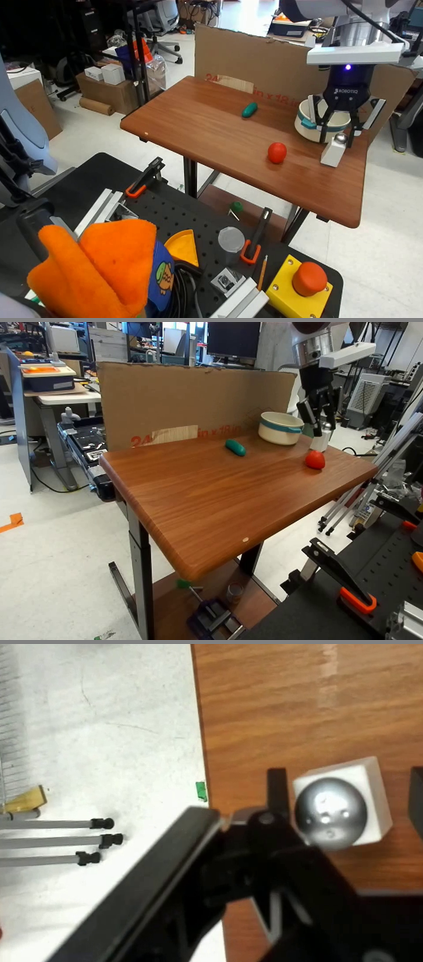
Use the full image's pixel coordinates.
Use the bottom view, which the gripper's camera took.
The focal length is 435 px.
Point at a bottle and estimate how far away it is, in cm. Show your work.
Pixel: (339, 808)
Opposite edges: (331, 766), (349, 845)
Size in pixels = sqrt((349 - 331)^2 + (845 - 766)^2) = 81 px
Actual size: about 3.0 cm
Depth = focal length * actual size / size in pixels = 435 * 3.0 / 81 = 16.1 cm
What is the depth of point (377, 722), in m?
0.221
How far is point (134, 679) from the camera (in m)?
1.090
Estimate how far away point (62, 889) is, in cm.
112.7
